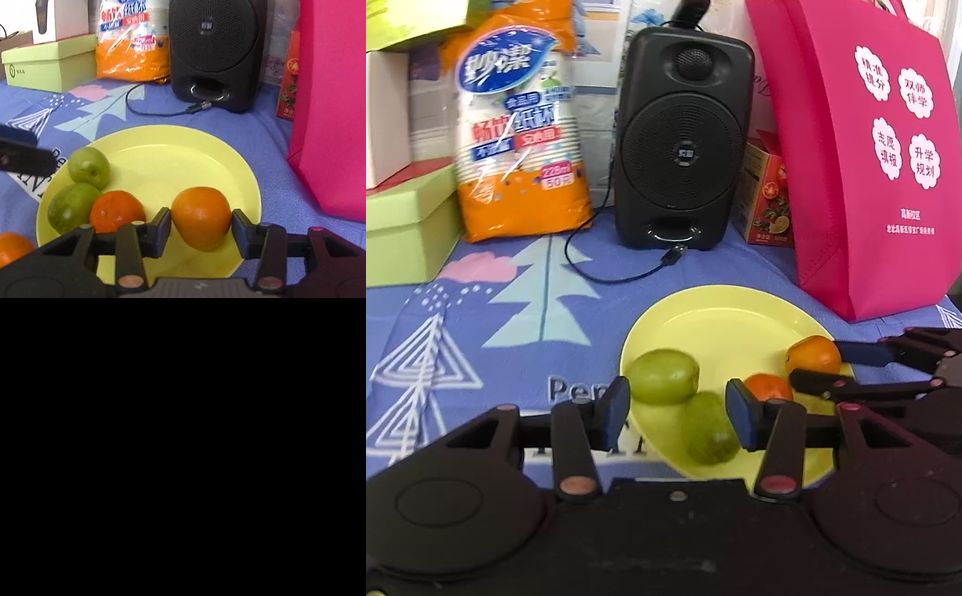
**Question:** What's the as-the-crow-flies distance from the yellow plate at [197, 149] to the paler orange at [200, 217]? Roughly is fine.
**Answer:** Around 121 millimetres.

**Question:** What's the as-the-crow-flies distance from the surface at [97, 60] to the surface at [278, 249]? Roughly is fine.
**Answer:** Around 417 millimetres.

**Question:** What's the as-the-crow-flies distance from the surface at [22, 230] to the surface at [209, 159]? Roughly is fine.
**Answer:** Around 192 millimetres.

**Question:** What's the as-the-crow-flies distance from the surface at [47, 109] to the surface at [96, 195]? Roughly is fine.
**Answer:** Around 247 millimetres.

